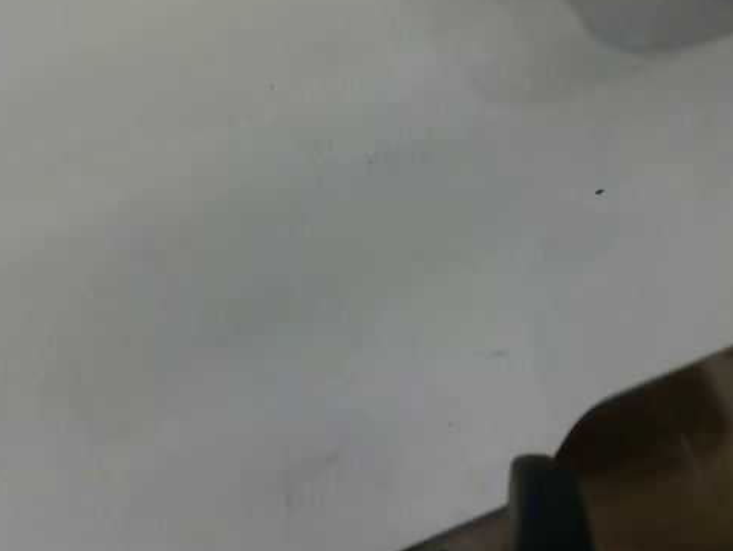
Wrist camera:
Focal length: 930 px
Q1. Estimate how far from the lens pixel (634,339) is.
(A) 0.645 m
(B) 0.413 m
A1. (B)

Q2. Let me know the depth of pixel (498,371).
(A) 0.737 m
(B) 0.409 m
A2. (B)

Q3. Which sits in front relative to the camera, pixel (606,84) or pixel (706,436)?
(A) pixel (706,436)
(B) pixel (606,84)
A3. (B)

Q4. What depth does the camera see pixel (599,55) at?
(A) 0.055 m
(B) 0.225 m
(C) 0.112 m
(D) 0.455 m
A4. (D)

